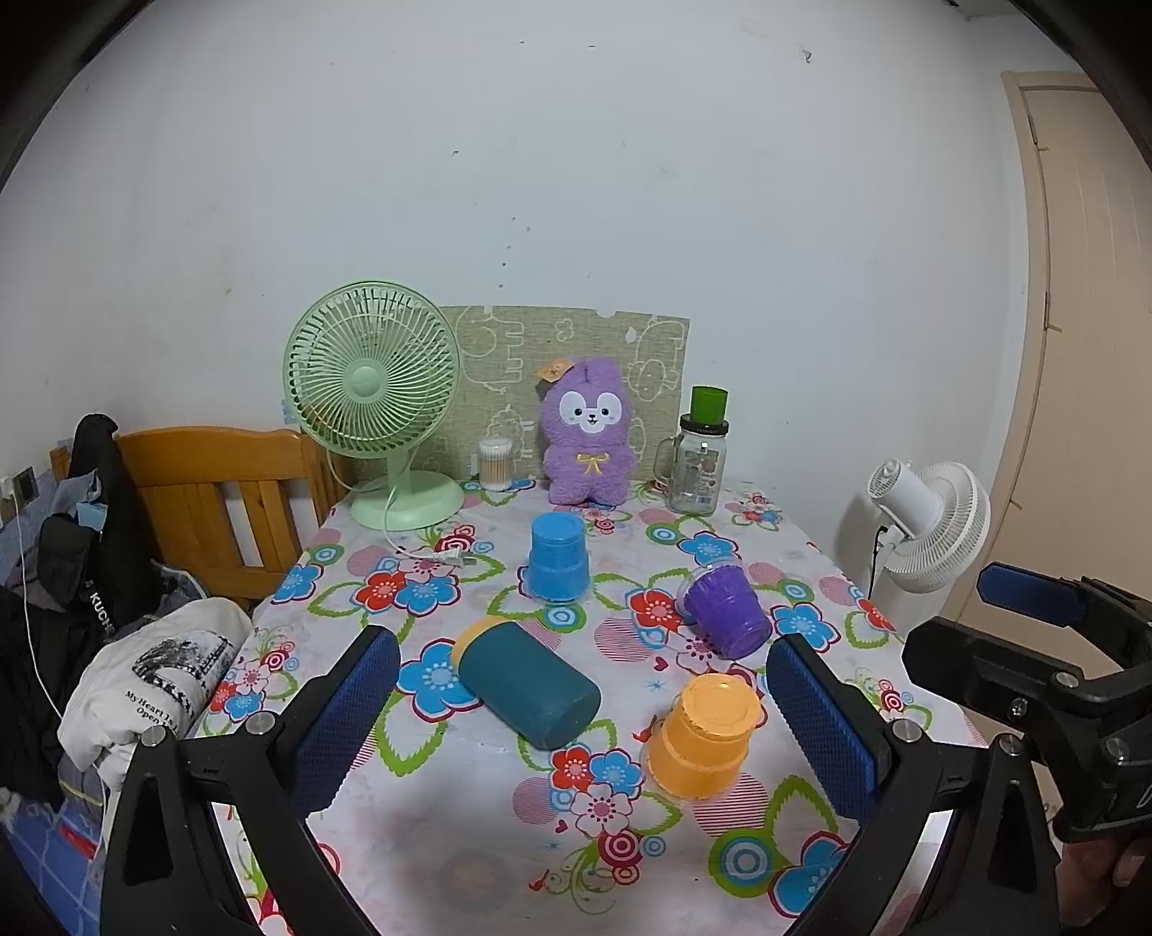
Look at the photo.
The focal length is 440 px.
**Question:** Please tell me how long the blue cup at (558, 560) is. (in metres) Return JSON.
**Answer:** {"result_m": 0.091}

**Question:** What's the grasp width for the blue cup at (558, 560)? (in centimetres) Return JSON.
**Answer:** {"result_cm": 5.9}

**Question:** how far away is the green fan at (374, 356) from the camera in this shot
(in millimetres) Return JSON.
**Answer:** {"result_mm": 431}

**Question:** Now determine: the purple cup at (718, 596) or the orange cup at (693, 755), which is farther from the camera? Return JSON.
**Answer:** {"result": "purple cup"}

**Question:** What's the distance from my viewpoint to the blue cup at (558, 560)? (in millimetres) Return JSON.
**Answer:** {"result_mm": 429}

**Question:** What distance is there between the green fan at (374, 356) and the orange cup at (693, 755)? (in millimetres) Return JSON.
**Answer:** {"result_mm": 477}

